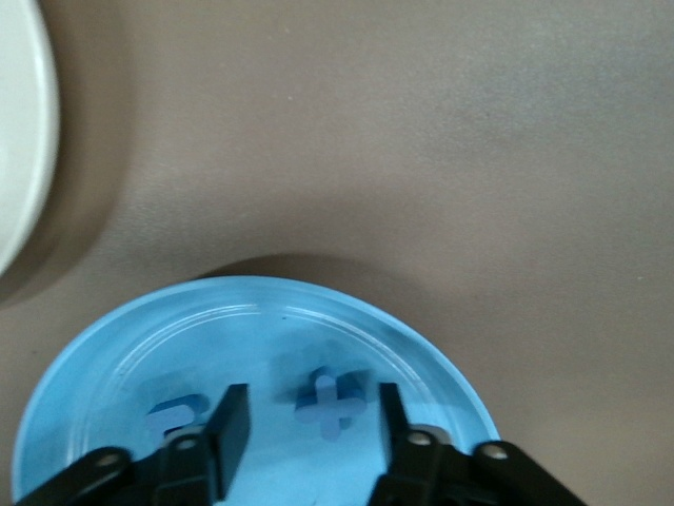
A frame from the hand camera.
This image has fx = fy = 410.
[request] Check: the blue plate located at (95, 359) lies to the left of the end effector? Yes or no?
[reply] Yes.
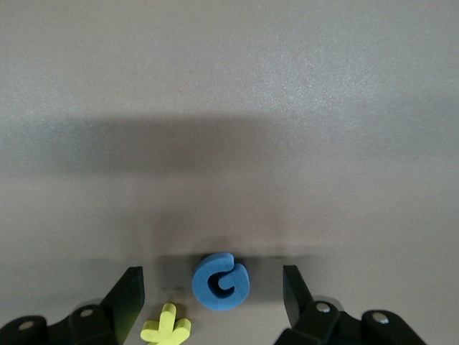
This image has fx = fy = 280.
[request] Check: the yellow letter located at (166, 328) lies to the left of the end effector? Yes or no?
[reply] Yes.
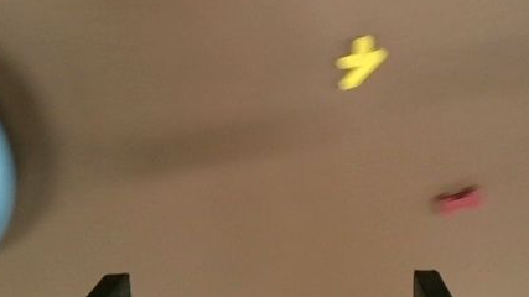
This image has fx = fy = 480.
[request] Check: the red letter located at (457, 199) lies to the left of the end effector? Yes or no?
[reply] No.
